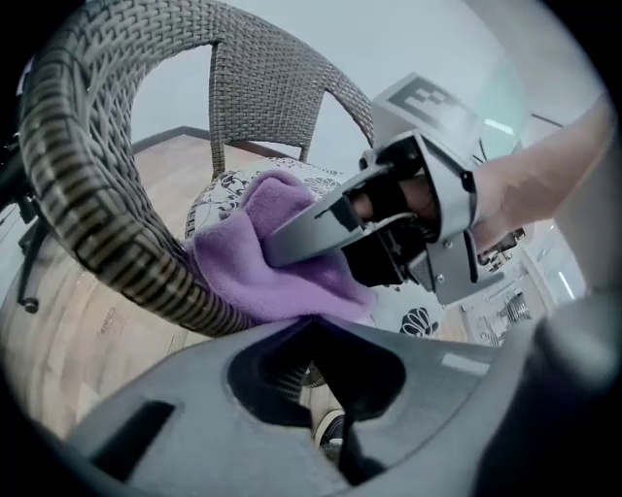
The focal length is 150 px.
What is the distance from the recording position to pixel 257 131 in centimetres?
24.1

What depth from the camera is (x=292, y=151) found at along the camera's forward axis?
4.082 ft

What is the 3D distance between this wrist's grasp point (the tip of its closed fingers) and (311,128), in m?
0.41

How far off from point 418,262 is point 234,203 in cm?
19.8

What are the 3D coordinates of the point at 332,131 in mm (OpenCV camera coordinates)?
(181, -978, 1062)

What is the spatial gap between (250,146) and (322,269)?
1.58 metres

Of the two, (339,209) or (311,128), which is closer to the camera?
(339,209)

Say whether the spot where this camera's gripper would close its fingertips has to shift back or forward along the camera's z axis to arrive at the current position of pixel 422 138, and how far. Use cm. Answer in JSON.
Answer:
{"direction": "back", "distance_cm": 4.4}

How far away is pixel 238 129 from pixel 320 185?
19.3 centimetres

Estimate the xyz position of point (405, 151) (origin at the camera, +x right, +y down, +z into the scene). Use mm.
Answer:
(64, -64, 79)

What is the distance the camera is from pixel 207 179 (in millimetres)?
800

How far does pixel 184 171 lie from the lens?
751mm

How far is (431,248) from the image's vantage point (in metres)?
0.10

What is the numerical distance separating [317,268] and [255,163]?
0.25 metres

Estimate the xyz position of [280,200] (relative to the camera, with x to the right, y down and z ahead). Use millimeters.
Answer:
(-27, -39, 122)

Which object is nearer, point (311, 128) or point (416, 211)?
point (416, 211)

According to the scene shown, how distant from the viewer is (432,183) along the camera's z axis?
6.7 cm

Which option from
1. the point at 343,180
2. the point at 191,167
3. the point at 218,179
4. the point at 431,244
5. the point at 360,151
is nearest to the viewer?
the point at 431,244

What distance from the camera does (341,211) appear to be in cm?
9.9

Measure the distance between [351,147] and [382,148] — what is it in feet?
4.52

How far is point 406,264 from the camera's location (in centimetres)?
10.8

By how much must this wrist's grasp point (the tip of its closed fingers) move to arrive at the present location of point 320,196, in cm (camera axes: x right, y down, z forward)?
(0.8, -14.6, 15.7)

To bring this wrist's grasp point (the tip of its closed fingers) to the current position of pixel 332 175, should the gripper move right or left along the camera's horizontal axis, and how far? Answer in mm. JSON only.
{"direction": "right", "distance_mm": 46}

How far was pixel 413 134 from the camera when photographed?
6.7 centimetres

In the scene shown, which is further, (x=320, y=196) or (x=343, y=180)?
(x=343, y=180)

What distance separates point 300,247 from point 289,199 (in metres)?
0.04

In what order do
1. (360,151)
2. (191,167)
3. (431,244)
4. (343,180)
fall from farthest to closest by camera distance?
(360,151) > (191,167) > (343,180) > (431,244)
